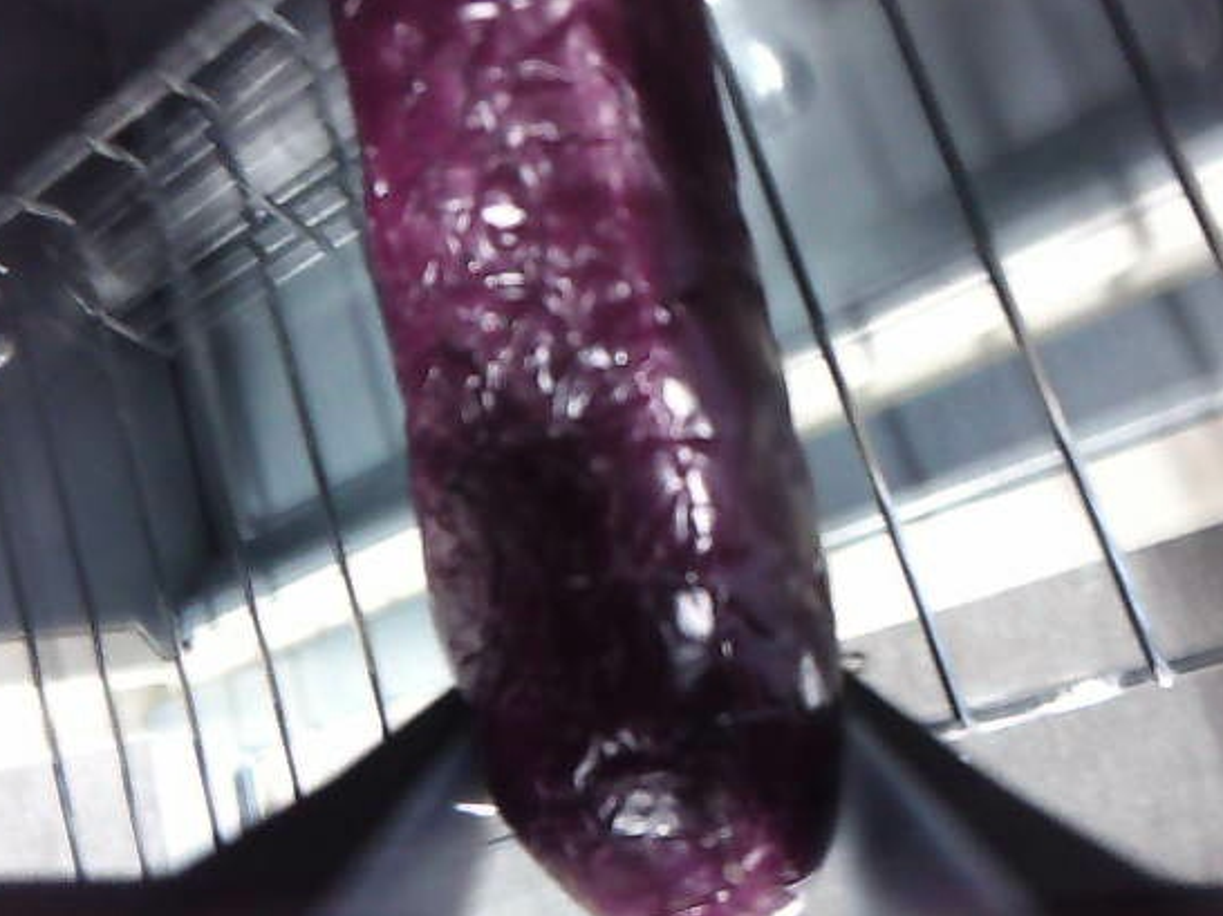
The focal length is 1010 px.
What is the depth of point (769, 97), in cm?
19.3
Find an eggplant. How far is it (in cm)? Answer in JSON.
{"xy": [581, 428], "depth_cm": 9.4}
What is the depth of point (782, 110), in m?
0.192
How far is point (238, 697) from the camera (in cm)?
24.4
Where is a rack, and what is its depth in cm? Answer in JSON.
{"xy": [988, 451], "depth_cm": 16.2}
